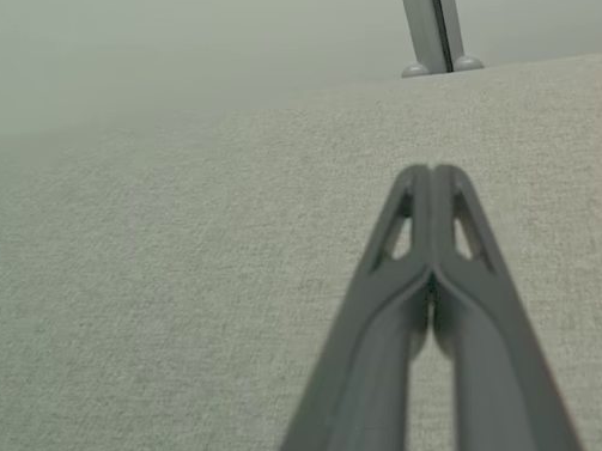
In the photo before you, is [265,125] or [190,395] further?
[265,125]

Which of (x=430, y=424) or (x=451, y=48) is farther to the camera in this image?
(x=451, y=48)

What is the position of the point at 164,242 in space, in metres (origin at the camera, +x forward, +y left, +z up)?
(0.354, 0.074, -0.007)

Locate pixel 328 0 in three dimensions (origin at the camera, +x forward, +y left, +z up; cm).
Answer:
(71.8, -3.0, 28.2)

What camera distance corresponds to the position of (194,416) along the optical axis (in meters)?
0.256

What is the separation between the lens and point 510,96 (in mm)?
374

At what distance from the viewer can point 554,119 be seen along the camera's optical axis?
330 mm

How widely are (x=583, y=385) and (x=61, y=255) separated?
0.296 m

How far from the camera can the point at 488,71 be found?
1.412 feet

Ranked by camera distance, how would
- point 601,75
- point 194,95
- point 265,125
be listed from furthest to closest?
point 194,95 → point 265,125 → point 601,75

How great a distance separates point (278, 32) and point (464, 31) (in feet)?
0.804

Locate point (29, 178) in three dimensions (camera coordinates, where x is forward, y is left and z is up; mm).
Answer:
(491, 200, 38)

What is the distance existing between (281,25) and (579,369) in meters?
0.652

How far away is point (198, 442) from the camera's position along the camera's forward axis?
0.246 metres

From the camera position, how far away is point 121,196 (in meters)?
0.414

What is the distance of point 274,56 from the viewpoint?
797 millimetres

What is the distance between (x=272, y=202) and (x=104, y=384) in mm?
123

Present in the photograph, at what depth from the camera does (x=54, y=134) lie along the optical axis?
22.59 inches

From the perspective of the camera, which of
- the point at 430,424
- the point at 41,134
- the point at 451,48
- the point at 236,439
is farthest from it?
the point at 451,48

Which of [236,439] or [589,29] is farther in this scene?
[589,29]

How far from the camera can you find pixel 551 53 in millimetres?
670

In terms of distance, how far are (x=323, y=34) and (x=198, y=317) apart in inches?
21.49

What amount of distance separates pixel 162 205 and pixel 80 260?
0.053 m
